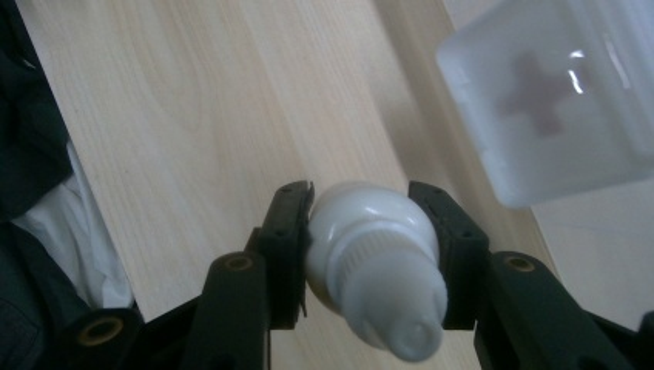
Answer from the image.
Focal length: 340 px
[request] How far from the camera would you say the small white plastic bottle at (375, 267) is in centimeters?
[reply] 6.4
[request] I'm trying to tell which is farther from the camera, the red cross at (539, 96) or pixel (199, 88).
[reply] pixel (199, 88)
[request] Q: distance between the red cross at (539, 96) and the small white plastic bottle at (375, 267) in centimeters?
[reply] 9.5
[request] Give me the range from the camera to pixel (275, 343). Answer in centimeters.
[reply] 17.8
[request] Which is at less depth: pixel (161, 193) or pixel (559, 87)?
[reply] pixel (559, 87)
